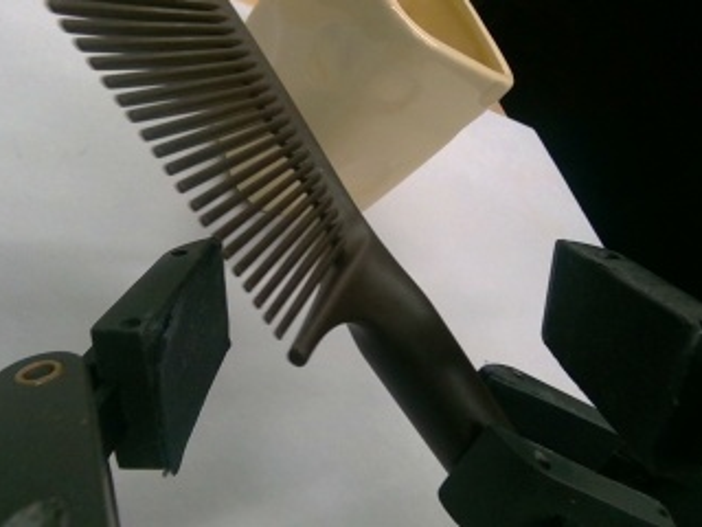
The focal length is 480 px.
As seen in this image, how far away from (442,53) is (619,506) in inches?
5.36

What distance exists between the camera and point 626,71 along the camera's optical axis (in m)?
1.14

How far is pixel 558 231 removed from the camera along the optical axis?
19.02 inches

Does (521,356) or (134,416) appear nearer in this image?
(134,416)

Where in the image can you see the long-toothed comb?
(312, 236)

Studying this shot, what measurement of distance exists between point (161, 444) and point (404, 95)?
142 millimetres

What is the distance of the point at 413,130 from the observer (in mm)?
194

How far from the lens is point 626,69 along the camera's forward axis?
1.14 meters

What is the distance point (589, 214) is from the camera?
1.22 m

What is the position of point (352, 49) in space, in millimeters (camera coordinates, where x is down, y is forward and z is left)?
(-73, 163, 0)

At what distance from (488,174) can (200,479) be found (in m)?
0.37

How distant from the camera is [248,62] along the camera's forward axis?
0.09 meters

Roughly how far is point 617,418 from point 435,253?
234 mm

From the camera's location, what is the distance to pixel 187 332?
0.248 ft

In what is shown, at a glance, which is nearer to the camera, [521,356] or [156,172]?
[156,172]

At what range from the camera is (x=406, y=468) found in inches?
8.24

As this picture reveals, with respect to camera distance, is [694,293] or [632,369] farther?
[694,293]

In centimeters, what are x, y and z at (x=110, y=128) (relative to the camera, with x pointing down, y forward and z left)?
(-5.7, 19.7, 10.2)
